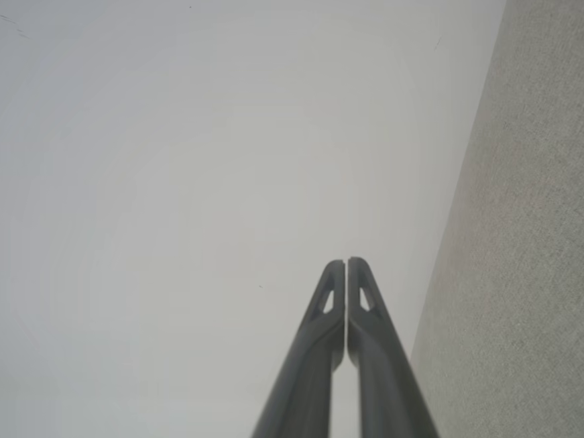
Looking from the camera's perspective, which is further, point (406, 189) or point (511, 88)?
point (406, 189)

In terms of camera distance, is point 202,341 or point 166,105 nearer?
point 166,105

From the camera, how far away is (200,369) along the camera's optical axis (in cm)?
81.2

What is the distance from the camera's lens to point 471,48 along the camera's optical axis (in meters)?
0.457

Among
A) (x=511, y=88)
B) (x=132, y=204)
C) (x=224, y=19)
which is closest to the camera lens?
(x=511, y=88)

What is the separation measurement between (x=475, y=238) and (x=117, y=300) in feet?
2.224

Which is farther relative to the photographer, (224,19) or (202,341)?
(202,341)

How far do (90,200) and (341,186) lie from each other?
426 mm

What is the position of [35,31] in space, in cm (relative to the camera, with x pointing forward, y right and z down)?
(46.3, -33.7, -24.8)

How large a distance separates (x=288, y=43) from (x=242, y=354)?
65.1cm

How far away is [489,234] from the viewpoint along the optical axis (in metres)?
0.275

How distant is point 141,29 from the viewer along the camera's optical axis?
457mm

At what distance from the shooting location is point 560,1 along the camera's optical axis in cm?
18.4

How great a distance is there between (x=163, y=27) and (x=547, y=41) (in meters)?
0.451

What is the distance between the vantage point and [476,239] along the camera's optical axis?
308 millimetres

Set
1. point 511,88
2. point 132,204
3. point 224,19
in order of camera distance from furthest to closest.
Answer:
1. point 132,204
2. point 224,19
3. point 511,88

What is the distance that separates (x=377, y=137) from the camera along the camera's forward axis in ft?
1.730

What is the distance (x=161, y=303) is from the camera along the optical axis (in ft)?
2.342

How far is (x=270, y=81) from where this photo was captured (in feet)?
1.643

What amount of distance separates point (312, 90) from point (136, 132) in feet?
0.907

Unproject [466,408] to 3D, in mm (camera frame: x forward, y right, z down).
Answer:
(313, 177, 193)

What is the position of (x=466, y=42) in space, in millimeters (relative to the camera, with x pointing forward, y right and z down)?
(453, 260, -265)

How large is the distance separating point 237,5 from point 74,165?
1.177 ft
